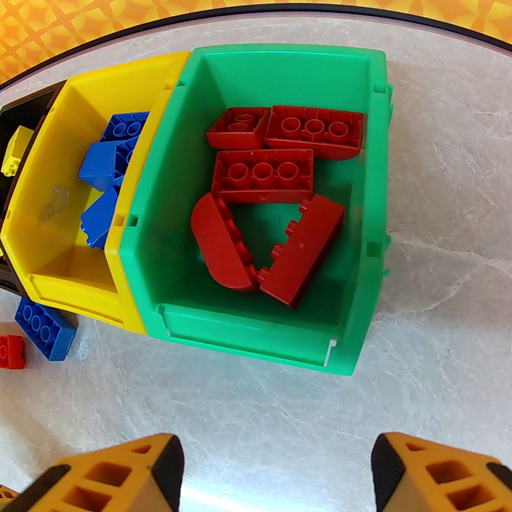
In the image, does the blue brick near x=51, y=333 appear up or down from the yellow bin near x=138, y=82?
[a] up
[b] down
[b] down

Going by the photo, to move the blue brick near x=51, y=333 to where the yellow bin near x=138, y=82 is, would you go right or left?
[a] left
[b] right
[b] right

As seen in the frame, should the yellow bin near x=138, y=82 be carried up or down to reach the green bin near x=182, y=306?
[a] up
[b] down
[b] down

